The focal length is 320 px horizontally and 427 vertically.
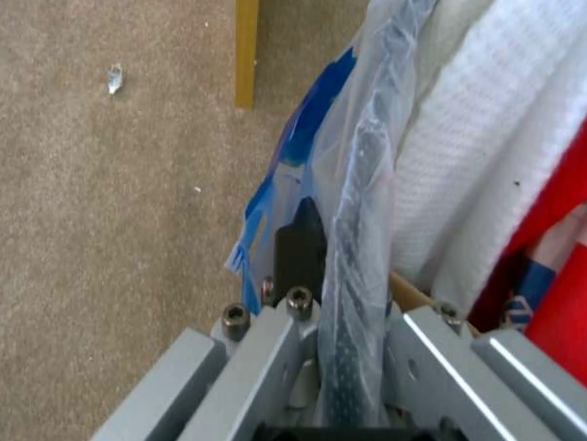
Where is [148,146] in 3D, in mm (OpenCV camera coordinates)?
(-192, -73, 419)

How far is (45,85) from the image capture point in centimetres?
42.2

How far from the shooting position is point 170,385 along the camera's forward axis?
0.071 m

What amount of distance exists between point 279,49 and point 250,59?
12.1cm

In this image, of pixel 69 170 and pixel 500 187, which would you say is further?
pixel 69 170

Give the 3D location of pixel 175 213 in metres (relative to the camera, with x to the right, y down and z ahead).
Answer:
(-0.149, -0.006, 0.398)

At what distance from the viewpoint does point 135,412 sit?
0.065 meters

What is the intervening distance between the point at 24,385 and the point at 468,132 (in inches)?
16.94

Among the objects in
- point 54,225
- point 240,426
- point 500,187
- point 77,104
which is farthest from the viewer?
point 77,104

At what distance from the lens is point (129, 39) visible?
0.463 metres

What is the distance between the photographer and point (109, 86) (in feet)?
1.415

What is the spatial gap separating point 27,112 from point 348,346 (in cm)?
50.2

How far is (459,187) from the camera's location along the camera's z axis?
0.419 ft

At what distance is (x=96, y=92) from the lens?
0.430 metres

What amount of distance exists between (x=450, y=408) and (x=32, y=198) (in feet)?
1.541

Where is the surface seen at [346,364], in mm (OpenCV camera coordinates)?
(15, 30, 88)

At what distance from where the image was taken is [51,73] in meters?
0.428

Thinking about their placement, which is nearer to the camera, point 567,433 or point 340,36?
point 567,433

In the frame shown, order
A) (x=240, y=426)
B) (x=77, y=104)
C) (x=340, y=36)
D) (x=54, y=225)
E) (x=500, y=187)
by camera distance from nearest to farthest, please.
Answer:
(x=240, y=426), (x=500, y=187), (x=54, y=225), (x=77, y=104), (x=340, y=36)

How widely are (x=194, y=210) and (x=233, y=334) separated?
1.084ft

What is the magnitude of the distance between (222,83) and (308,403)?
0.432 meters

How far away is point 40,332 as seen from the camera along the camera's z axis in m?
0.339
